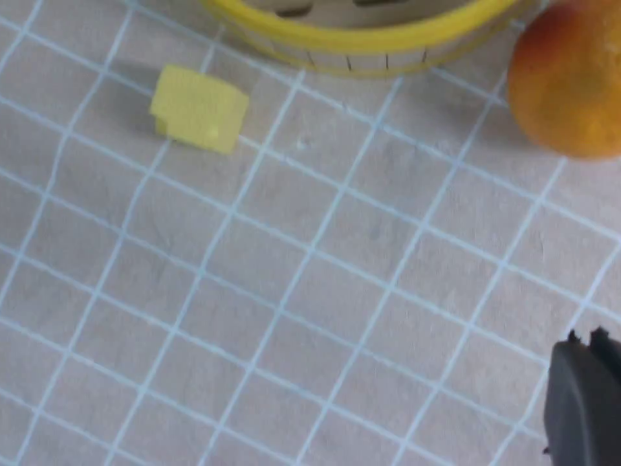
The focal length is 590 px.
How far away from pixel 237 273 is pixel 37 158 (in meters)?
0.13

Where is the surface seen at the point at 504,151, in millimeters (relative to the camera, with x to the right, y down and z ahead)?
(105, -44, 311)

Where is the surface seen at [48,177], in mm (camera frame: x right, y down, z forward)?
(-146, -31, 342)

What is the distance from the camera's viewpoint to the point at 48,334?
0.35 meters

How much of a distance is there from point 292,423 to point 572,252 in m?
0.18

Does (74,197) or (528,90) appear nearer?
(528,90)

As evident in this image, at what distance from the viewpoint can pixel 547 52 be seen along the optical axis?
0.25 meters

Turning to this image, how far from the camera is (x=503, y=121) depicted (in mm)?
310

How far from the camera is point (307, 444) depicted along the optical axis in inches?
13.27

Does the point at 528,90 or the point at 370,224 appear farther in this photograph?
the point at 370,224

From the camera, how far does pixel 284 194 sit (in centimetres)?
32.8

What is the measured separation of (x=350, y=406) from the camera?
33.2cm

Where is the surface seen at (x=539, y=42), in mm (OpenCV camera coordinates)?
(100, -83, 253)

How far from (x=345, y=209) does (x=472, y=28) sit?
0.12 metres

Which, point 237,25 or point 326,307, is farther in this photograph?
point 326,307

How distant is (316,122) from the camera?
0.32 m

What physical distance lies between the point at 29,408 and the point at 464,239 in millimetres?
269

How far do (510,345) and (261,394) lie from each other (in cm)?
14.4

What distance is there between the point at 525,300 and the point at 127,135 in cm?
23.8

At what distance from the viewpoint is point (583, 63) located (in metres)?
0.23

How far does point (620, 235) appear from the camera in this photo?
30.7 centimetres
